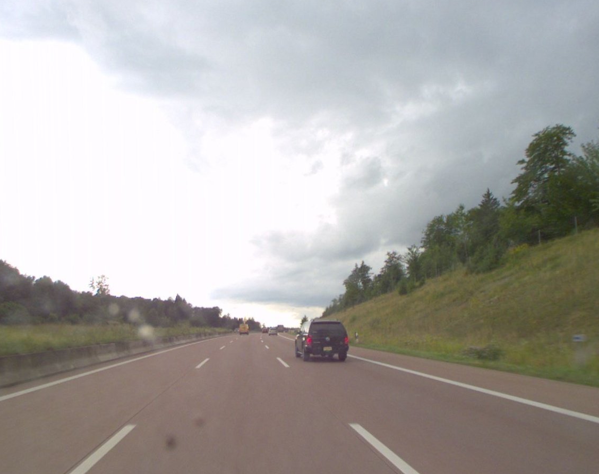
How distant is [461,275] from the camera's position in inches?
2424

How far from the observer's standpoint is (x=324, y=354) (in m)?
20.9

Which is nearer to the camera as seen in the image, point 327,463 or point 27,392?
point 327,463

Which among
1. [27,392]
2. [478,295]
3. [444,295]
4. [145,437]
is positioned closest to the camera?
[145,437]

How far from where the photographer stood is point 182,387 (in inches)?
485

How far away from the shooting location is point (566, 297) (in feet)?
96.4

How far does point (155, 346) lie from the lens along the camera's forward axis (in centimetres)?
3513

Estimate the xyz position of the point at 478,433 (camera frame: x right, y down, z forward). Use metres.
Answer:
(2.44, 2.71, 7.22)

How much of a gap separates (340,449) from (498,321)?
93.4 feet

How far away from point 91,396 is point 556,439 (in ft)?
29.1

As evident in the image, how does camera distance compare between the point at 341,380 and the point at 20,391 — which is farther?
the point at 341,380

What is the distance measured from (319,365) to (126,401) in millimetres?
11050

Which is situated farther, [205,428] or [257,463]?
[205,428]

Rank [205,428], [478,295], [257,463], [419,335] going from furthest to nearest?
[478,295] → [419,335] → [205,428] → [257,463]

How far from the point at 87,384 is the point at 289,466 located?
9.89 meters

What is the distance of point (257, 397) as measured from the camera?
10.7m

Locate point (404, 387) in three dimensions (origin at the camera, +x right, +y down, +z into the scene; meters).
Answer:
(2.50, 3.66, 12.67)

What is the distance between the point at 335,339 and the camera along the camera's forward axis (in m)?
20.5

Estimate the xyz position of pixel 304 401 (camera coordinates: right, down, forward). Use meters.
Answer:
(0.06, 3.27, 10.10)

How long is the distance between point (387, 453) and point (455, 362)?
16.1m

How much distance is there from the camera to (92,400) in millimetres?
9953

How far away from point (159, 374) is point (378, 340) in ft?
94.6

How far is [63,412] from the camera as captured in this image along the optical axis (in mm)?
8530
